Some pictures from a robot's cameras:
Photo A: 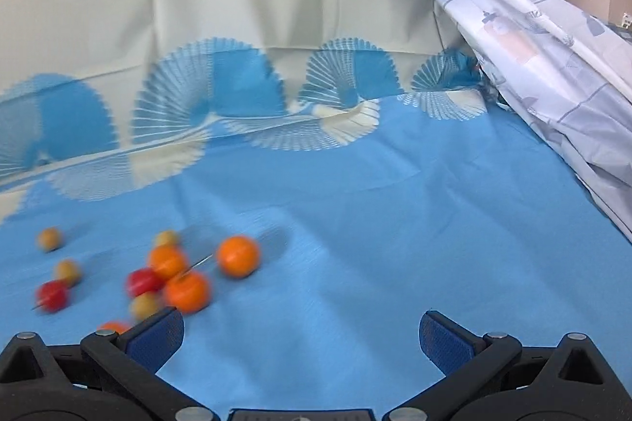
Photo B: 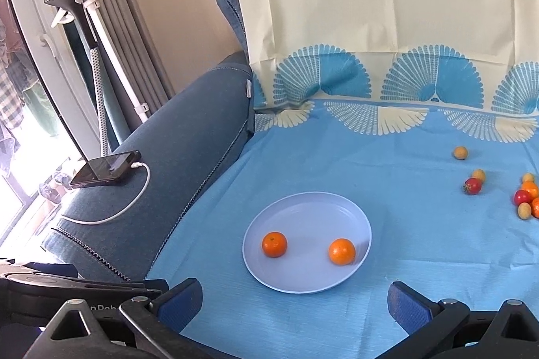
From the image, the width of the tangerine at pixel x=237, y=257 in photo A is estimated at 4.0 cm.
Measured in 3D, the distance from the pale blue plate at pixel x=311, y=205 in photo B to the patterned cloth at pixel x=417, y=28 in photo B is 50.0 cm.
